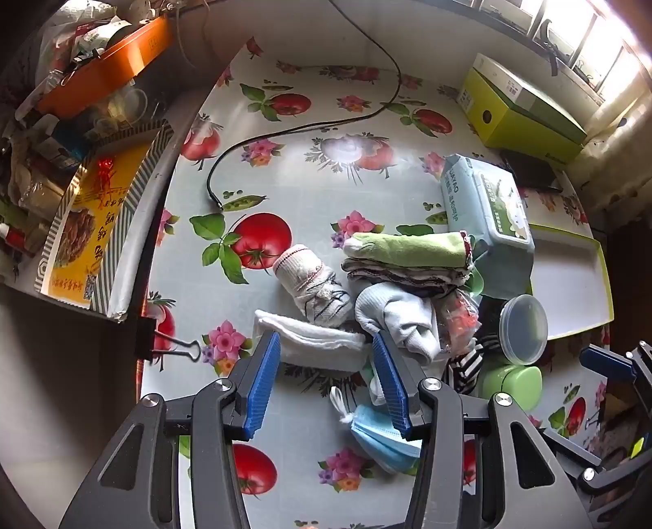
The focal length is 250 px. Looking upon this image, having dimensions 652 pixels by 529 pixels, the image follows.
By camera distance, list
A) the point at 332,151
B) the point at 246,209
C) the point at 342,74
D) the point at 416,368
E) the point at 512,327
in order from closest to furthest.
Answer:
the point at 416,368 → the point at 512,327 → the point at 246,209 → the point at 332,151 → the point at 342,74

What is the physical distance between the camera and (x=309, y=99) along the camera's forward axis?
0.35 meters

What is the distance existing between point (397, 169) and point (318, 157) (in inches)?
4.15

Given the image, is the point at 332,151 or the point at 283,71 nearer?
the point at 332,151

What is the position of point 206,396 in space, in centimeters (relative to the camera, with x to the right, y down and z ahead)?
(-3.9, 4.1, 6.9)

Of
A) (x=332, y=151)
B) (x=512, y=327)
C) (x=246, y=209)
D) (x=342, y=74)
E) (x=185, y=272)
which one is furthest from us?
(x=342, y=74)

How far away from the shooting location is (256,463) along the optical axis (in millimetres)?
196

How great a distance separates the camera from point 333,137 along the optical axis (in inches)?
12.52

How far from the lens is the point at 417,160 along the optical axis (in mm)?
310

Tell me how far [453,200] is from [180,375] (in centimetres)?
36.4

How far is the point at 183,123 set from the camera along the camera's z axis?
13.61 inches

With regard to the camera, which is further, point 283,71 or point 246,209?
point 283,71

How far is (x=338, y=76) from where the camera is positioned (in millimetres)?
380

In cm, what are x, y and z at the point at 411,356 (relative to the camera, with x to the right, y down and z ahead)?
(6.8, 6.4, 17.9)

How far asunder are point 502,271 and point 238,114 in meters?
0.42

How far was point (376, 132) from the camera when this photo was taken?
1.071 ft

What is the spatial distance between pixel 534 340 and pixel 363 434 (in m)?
0.19

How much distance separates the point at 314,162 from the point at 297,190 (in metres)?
0.05

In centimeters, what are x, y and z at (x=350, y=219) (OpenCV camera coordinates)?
(3.0, -6.1, 27.8)

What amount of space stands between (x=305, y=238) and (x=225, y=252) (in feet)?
0.30

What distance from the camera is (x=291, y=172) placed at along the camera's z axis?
296mm

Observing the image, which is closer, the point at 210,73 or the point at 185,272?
the point at 185,272

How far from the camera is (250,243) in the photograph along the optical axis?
0.875ft
